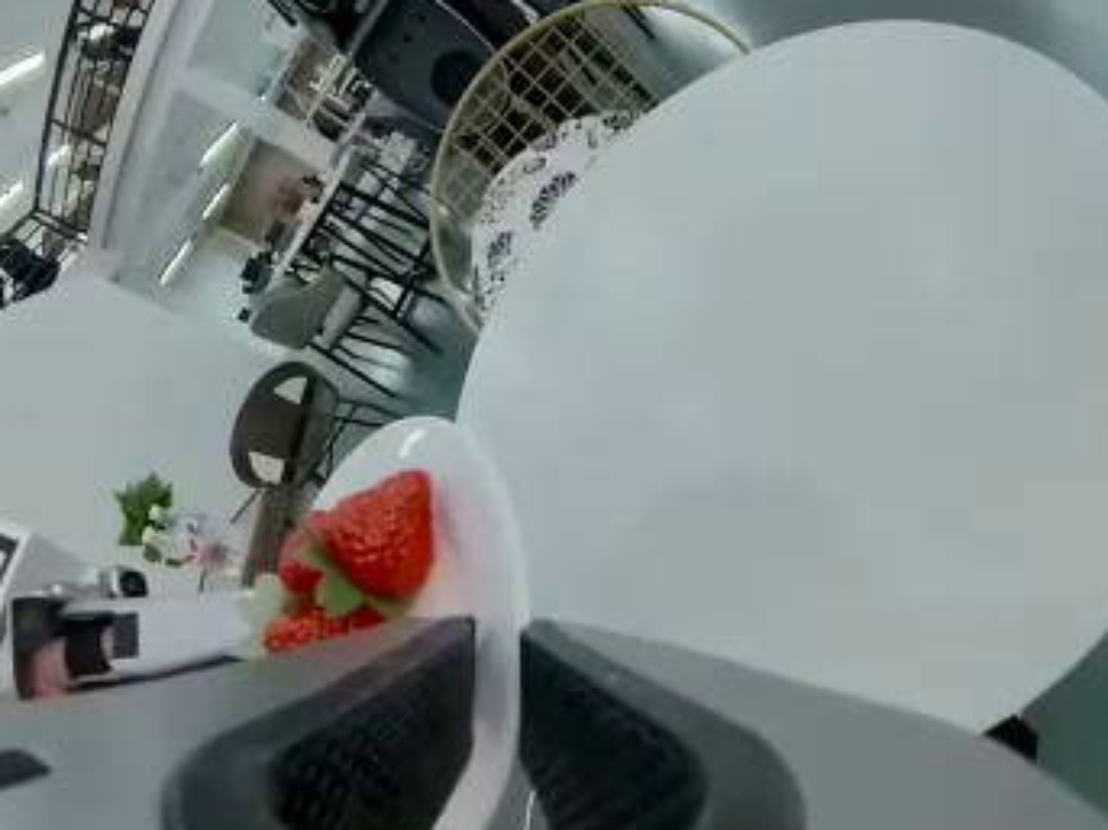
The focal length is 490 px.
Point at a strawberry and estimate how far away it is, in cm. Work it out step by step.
Pixel: (373, 534)
Edge pixels: (374, 489), (374, 592)
Apparent span = 592 - 489 = 103 px
Real span: about 3.3 cm
Distance = focal length * real span / apparent span = 490 * 3.3 / 103 = 15.7 cm
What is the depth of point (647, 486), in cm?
26.6
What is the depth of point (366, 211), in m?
2.867
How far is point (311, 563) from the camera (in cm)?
16.0
